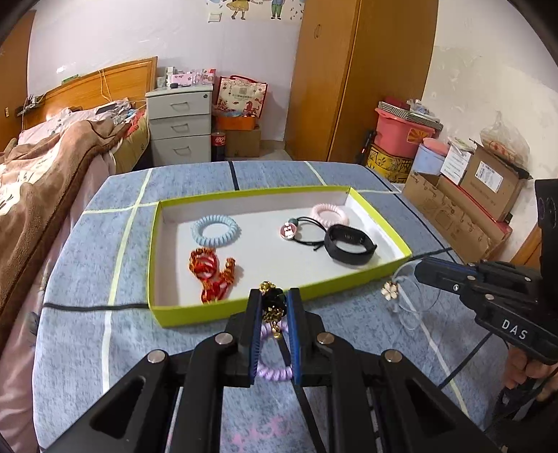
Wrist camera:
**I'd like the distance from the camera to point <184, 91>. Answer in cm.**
98.8 centimetres.

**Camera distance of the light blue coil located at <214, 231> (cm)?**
25.6 centimetres.

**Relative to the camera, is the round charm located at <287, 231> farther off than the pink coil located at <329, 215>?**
No.

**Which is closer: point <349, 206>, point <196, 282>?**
Point <196, 282>.

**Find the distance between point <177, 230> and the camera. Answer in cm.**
25.0 centimetres.

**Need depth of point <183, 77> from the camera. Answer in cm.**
115.8 centimetres.

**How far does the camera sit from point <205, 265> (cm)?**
20.5 centimetres.

